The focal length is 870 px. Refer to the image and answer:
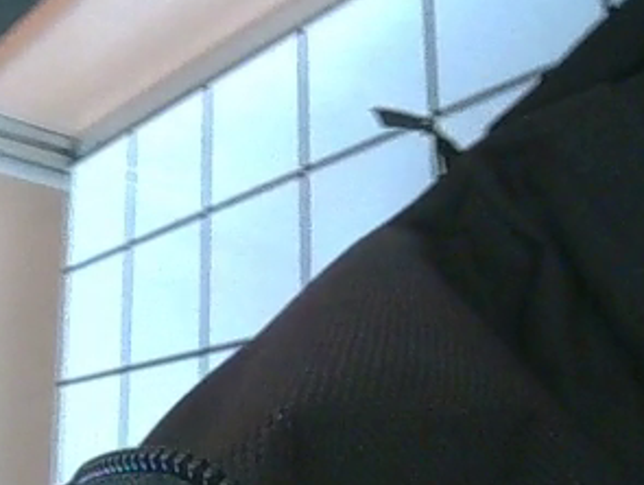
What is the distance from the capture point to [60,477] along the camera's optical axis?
2.257 ft

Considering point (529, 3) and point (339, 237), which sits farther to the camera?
point (339, 237)

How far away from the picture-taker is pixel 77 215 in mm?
749

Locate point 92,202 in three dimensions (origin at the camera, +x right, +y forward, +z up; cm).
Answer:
(-19.7, 73.3, 3.4)

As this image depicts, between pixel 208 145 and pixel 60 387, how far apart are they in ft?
0.835

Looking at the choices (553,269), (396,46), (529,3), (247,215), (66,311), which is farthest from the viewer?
(66,311)

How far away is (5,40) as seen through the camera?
2.132 feet

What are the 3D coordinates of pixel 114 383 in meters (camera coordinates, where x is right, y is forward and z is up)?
(-0.162, 0.655, -0.110)

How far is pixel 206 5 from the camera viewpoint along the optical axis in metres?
0.609

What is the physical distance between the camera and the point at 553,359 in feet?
0.988

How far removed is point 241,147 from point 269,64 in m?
0.058

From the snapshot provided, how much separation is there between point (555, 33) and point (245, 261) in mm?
238

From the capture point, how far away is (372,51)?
20.59 inches

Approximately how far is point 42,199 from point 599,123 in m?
0.607

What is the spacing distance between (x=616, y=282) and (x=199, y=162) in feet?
1.252

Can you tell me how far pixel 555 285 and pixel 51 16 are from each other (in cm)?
45.2

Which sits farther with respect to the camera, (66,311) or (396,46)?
(66,311)

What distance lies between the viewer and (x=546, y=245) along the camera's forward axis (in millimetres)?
317

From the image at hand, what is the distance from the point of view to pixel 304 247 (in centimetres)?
53.0

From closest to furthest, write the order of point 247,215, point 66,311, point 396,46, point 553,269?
point 553,269, point 396,46, point 247,215, point 66,311

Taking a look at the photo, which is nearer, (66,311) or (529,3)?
(529,3)

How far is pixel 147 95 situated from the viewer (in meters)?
0.702

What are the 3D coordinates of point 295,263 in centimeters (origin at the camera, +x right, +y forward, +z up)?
(-1.7, 53.2, -1.3)
